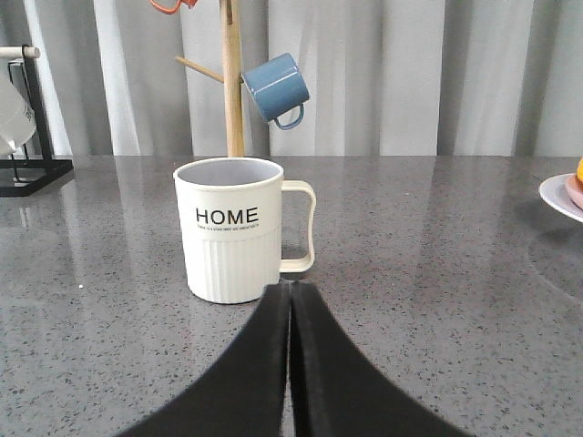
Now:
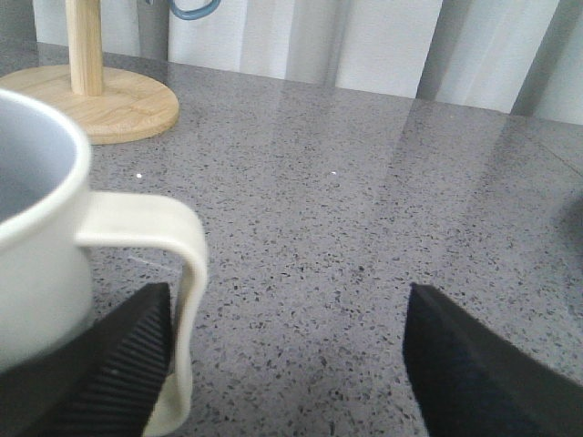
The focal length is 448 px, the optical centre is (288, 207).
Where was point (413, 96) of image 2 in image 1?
[434, 154]
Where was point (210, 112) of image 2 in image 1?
[301, 178]
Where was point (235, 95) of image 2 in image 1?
[314, 168]
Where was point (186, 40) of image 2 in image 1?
[280, 142]
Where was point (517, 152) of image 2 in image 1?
[506, 177]
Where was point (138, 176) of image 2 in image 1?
hidden
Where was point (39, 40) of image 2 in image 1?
[195, 154]
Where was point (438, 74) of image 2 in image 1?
[451, 137]
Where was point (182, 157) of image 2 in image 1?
[291, 199]
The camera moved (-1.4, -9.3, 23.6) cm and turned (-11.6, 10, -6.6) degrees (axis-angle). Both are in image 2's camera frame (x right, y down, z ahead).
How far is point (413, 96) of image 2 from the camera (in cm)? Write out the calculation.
In image 1: (434, 154)
Lens distortion: small
Without the rotation = (434, 154) rotated by (11.6, -10, 6.6) degrees = (366, 76)
Shift in x = 366 - 413 = -47 px
Pixels from centre = 366 - 288 = 78 px
Depth = (focal length × move right - pixels from centre × move ahead) / shift = (448 × (-1.4) - 78 × 23.6) / (-47) = (-627.2 - 1840.8) / (-47) = -2468 / (-47) = 52.5 cm
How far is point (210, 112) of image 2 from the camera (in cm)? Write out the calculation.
In image 1: (301, 178)
Lens distortion: small
Without the rotation = (301, 178) rotated by (11.6, -10, 6.6) degrees = (230, 81)
Shift in y = 81 - 112 = -31 px
Pixels from centre = 81 - 207 = -126 px
Depth = (focal length × move down - pixels from centre × move ahead) / shift = (448 × (-9.3) - (-126) × 23.6) / (-31) = (-4166.4 - (-2973.6)) / (-31) = -1192.8 / (-31) = 38.5 cm
